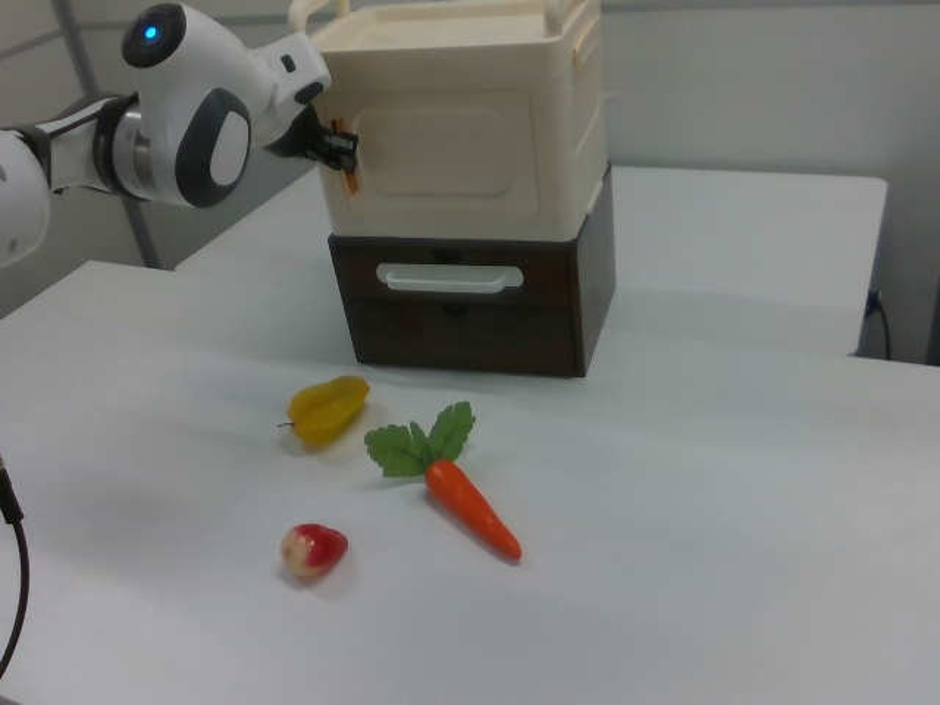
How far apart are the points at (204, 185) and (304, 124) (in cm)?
18.3
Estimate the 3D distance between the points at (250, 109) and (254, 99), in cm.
1.1
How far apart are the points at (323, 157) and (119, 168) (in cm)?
27.0
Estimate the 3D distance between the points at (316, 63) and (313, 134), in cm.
9.7
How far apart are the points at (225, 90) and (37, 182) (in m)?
0.24
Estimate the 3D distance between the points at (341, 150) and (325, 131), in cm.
3.0
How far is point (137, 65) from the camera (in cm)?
81.5
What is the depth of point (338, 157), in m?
1.10
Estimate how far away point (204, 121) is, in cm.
83.6
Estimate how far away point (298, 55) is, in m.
0.94
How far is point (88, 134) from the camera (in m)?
0.86
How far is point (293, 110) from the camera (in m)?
0.95
